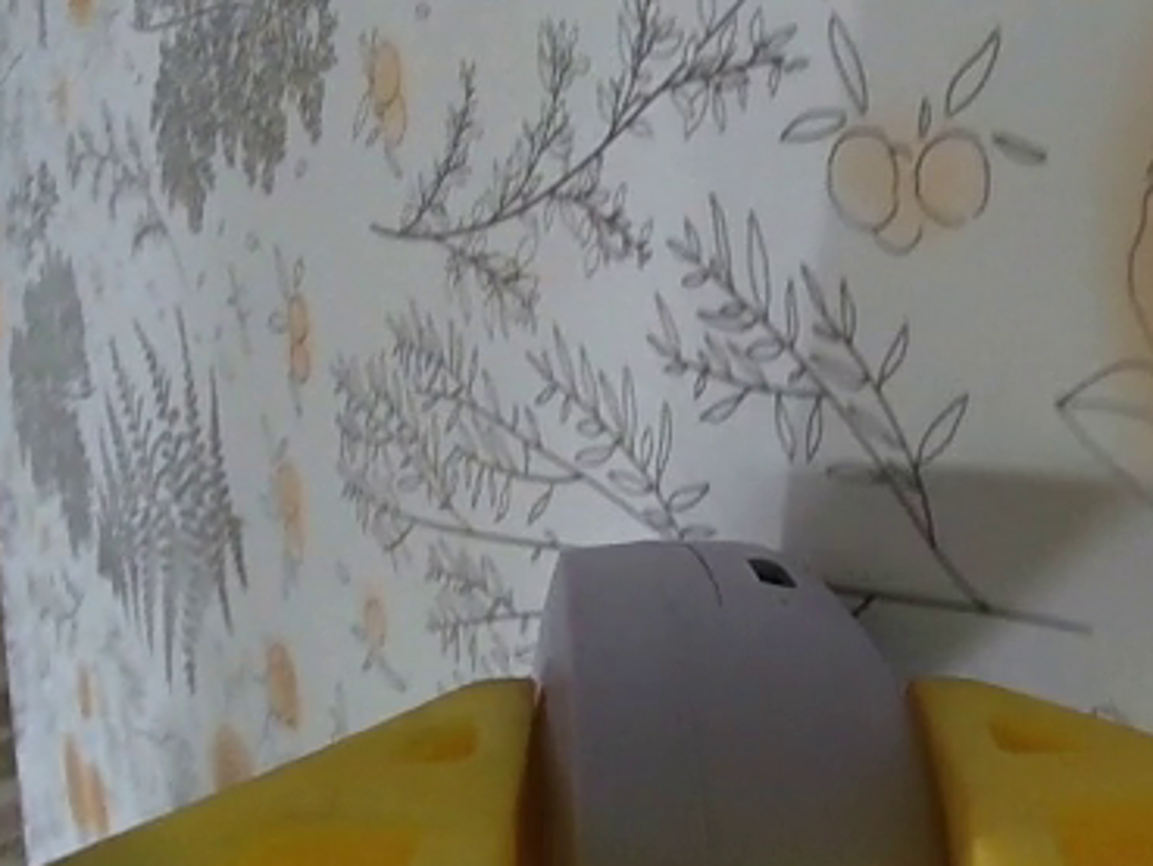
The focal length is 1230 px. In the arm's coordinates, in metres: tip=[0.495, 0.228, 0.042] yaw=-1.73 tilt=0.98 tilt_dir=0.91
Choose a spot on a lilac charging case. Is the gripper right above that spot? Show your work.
Lilac charging case: at (717, 767)
Where the gripper would land: (954, 671)
Error right in the image: about 0.010 m, after correcting for the viewing angle (in raw pixels, the point is left of the landing spot)
Error up in the image: about 0.005 m, after correcting for the viewing angle (in raw pixels, the point is below the landing spot)
Image right, in the arm's axes = (cos(yaw), sin(yaw)) = (cos(-1.73), sin(-1.73)) = (-0.159, -0.987)
Image up, in the arm's axes = (-sin(yaw), cos(yaw)) = (0.987, -0.159)
Move = error right * image right + error up * image up = 0.010 * (-0.159, -0.987) + 0.005 * (0.987, -0.159) = (0.003, -0.011) m
Goal = tip + move = (0.495, 0.228) + (0.003, -0.011) = (0.498, 0.217) m
Length of the move = sqrt(0.003^2 + (-0.011)^2) = 0.011 m
Lined up (within 0.02 m)? 0.011 < 0.02, so yes
